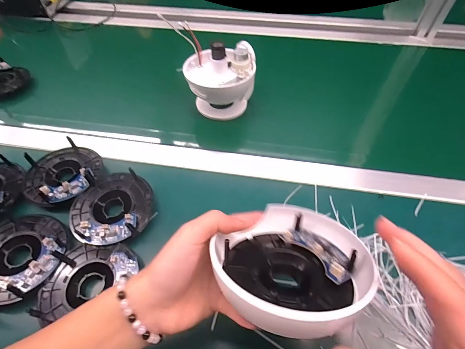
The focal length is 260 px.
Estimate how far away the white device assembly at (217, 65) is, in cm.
45.7
